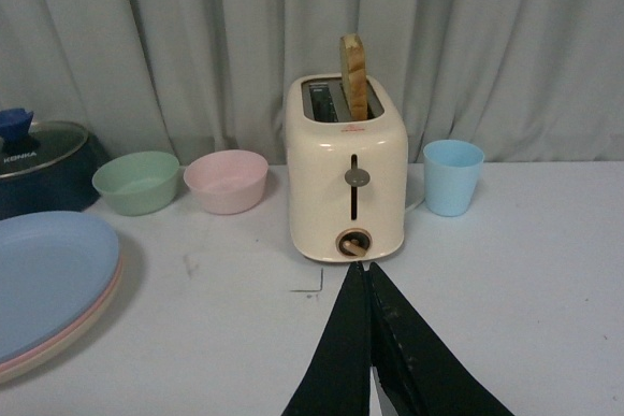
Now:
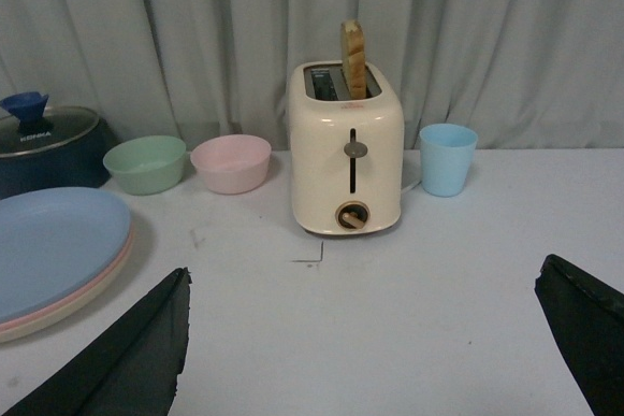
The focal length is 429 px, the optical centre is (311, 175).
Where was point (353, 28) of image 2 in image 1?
[354, 44]
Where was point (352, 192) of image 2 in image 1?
[354, 220]
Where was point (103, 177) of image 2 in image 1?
[92, 197]
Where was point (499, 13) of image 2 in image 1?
[507, 24]
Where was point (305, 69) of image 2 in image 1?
[303, 83]
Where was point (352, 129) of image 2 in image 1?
[353, 155]
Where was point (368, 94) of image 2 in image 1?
[370, 113]
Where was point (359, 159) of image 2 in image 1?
[360, 187]
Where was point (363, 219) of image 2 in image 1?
[365, 247]
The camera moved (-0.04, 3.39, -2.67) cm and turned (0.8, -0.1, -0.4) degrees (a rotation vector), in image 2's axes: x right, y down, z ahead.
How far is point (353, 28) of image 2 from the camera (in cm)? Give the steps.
In image 1: (354, 44)
Lens distortion: small
Corrected for the turn = (354, 44) rotated by (-0.8, 0.1, 0.4) degrees = (355, 51)
Disparity in y = 51 − 28 = 23 px
Pixels from centre = 51 − 175 = -124 px
Depth = (focal length × move down − pixels from centre × move ahead) ÷ disparity = (429 × 3.39 − (-124) × (-2.67)) ÷ 23 = (1454.31 − 331.08) ÷ 23 = 1123.23 ÷ 23 = 48.8 cm
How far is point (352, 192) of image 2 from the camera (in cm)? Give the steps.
In image 1: (354, 220)
Lens distortion: small
Corrected for the turn = (354, 220) rotated by (-0.8, 0.1, 0.4) degrees = (354, 226)
Disparity in y = 226 − 192 = 34 px
Pixels from centre = 226 − 175 = 51 px
Depth = (focal length × move down − pixels from centre × move ahead) ÷ disparity = (429 × 3.39 − 51 × (-2.67)) ÷ 34 = (1454.31 − (-136.17)) ÷ 34 = 1590.48 ÷ 34 = 46.8 cm
